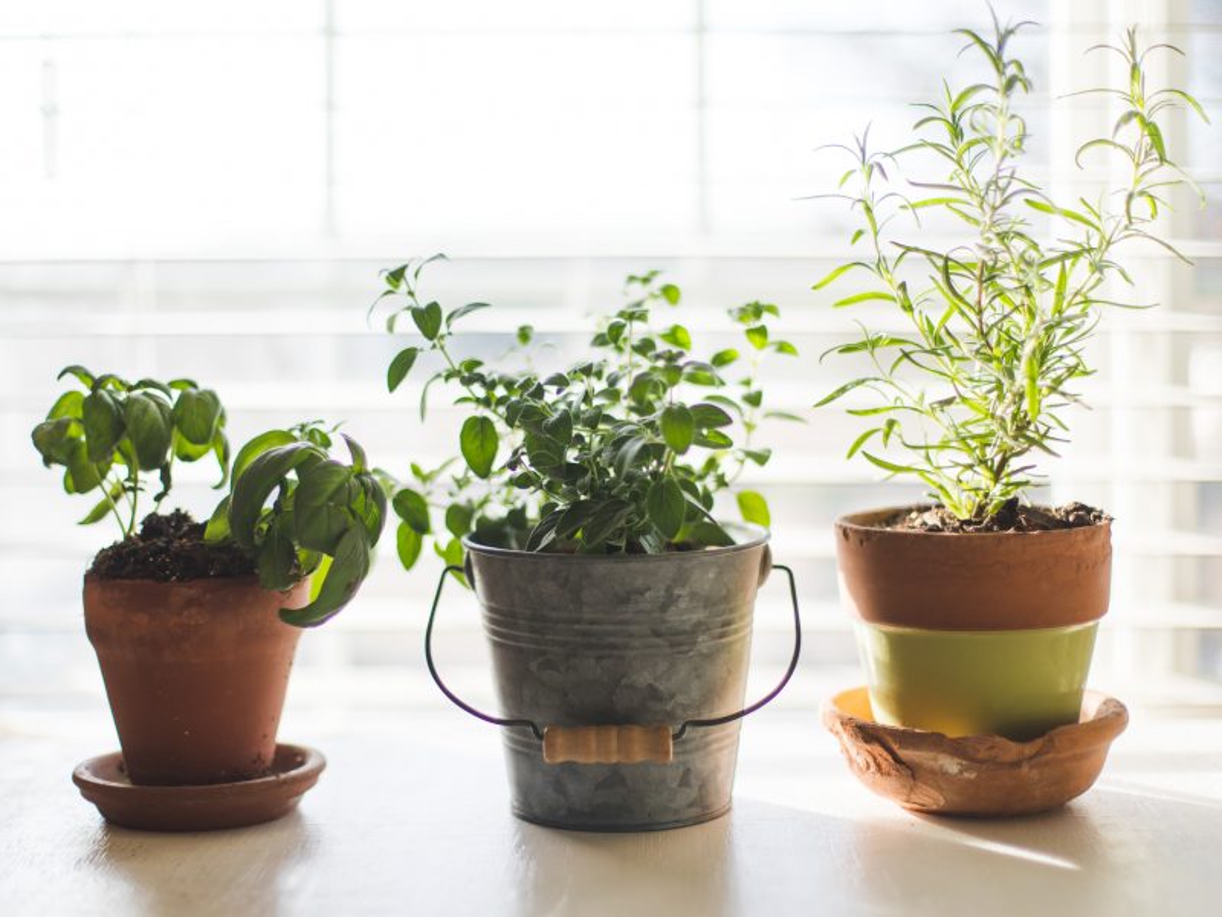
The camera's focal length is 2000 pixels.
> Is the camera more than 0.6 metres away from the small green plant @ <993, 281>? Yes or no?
yes
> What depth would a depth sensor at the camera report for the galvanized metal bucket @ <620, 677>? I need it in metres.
1.045 metres, roughly.
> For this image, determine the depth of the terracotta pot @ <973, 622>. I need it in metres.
The terracotta pot @ <973, 622> sits about 1.061 metres away.
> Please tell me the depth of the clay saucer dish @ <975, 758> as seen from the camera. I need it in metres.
The clay saucer dish @ <975, 758> sits about 1.051 metres away.
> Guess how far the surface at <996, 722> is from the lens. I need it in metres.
1.068 metres, roughly.
